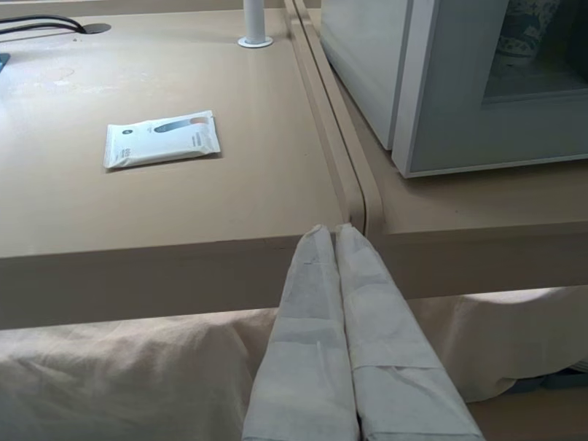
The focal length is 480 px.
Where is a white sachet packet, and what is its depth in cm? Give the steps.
Location: (180, 137)
Opposite edges: (105, 147), (216, 132)
Apparent size = sqrt((216 - 105)^2 + (147 - 132)^2) = 112 px
Real size ≈ 12.4 cm
Depth = focal length * real size / apparent size = 480 * 12.4 / 112 = 53.1 cm
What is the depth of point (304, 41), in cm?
70.6
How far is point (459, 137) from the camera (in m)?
0.443
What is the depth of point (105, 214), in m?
0.446
